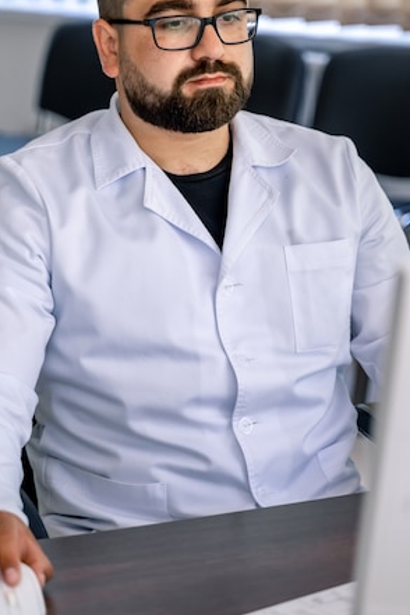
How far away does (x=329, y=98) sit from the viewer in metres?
4.04

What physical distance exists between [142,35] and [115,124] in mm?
124

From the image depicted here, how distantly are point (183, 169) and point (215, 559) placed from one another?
2.21ft

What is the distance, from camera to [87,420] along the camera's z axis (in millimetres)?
1818

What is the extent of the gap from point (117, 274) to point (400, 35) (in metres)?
2.70

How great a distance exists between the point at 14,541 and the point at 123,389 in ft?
1.49

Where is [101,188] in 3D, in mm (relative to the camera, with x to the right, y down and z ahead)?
(-134, -153, 1845)

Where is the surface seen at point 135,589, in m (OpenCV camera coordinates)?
(-0.06, 0.26, 1.35)

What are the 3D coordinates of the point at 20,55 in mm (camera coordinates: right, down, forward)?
(-732, -999, 5664)

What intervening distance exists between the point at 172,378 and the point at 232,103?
36cm

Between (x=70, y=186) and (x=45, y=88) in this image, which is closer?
(x=70, y=186)

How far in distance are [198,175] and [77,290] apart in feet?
0.85

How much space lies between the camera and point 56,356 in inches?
71.3

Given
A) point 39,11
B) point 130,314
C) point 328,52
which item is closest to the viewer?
point 130,314

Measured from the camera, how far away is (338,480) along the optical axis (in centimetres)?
183

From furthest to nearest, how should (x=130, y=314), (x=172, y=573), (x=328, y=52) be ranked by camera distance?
1. (x=328, y=52)
2. (x=130, y=314)
3. (x=172, y=573)

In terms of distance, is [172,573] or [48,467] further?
[48,467]

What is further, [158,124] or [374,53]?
[374,53]

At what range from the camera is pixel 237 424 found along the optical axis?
1.79 metres

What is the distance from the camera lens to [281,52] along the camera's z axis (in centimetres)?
413

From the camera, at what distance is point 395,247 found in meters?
1.94

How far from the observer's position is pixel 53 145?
1.89m

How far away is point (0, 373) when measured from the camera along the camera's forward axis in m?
1.66
